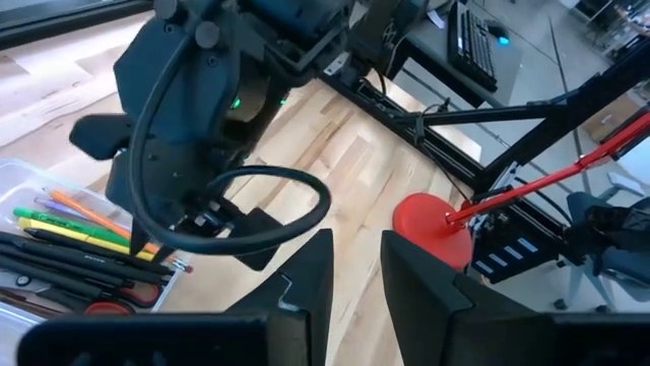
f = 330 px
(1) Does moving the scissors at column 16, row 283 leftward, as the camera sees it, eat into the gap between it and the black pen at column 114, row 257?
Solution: No
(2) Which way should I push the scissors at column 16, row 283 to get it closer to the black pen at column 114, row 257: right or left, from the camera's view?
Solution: Right
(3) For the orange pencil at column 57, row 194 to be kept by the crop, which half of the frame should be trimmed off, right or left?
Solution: Right
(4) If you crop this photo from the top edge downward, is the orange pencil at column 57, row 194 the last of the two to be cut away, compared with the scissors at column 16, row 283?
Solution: No
